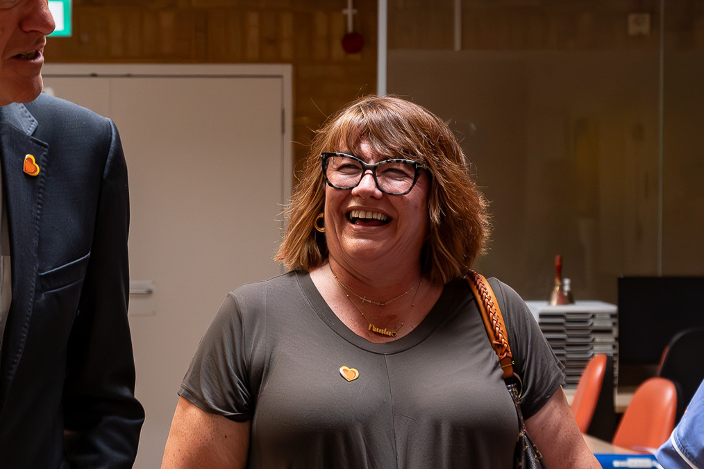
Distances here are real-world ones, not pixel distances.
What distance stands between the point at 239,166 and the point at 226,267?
1.91ft

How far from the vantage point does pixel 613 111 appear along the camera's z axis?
554 cm

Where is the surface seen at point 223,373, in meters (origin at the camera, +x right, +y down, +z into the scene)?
(-0.18, 0.20, 1.68)

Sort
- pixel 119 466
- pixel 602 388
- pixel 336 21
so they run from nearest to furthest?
pixel 119 466 → pixel 602 388 → pixel 336 21

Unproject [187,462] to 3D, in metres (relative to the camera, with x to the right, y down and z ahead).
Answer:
(-0.23, 0.32, 1.68)

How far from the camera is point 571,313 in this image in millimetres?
5426

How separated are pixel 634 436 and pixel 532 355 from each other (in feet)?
8.75

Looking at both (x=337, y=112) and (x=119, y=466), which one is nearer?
(x=119, y=466)

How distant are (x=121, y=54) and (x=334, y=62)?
46.7 inches

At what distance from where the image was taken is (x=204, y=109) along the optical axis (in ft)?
22.4

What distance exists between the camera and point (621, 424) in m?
4.42

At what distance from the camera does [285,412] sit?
5.31 feet

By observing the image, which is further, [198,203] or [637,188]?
[198,203]

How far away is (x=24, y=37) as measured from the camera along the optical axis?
4.60 feet

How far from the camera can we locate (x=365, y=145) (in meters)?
1.79

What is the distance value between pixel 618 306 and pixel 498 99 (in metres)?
1.10

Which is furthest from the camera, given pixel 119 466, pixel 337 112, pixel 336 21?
pixel 336 21

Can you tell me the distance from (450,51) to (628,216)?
3.69 ft

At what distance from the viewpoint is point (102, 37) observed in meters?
6.75

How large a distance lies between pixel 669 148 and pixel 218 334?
13.8 feet

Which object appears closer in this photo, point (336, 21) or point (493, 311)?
point (493, 311)

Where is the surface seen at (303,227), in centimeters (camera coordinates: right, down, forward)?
(-7, -1, 187)

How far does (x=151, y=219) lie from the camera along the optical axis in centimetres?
679
